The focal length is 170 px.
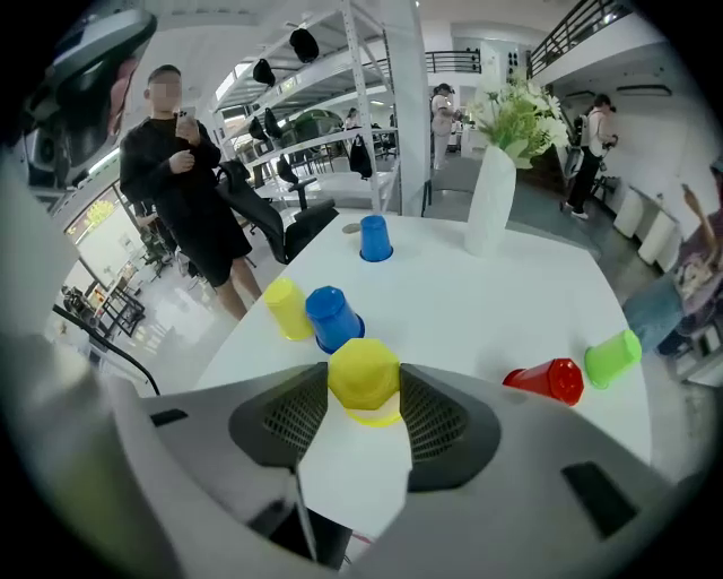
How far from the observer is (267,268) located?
68.76 inches

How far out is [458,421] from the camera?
5.6 cm

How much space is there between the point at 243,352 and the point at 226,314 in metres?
1.571

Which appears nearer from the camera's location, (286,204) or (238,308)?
(238,308)

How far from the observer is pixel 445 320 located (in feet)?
0.766

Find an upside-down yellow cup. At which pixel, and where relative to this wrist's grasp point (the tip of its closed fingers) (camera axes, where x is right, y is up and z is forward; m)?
(365, 372), offset (0.007, -0.006, -0.002)

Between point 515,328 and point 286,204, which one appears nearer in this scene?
point 515,328

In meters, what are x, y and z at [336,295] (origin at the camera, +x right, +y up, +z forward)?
(-0.034, -0.015, 0.194)

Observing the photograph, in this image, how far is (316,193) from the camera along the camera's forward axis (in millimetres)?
1345

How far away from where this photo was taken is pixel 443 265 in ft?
1.024

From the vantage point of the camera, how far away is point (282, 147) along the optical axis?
130.2 cm

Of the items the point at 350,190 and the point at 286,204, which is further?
the point at 286,204

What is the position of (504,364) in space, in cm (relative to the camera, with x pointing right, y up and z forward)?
(18.2, -10.7, 17.3)

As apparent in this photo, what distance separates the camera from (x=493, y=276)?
0.274 meters

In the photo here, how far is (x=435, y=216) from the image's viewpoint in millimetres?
1112

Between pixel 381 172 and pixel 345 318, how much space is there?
174.0cm

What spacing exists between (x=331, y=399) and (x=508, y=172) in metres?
0.415

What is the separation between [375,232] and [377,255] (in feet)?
0.154
